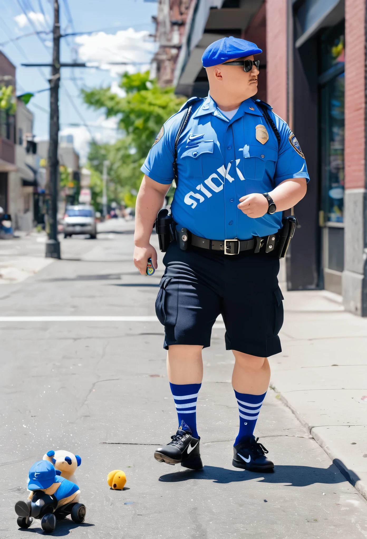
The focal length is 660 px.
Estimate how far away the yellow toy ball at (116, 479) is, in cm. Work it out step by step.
Edge pixels: (116, 469), (116, 489)
Physical span ≈ 9.3 cm
Apparent span = 489 - 469 = 20 px
Depth = focal length · physical span / apparent span = 660 · 9.3 / 20 = 306.9 cm
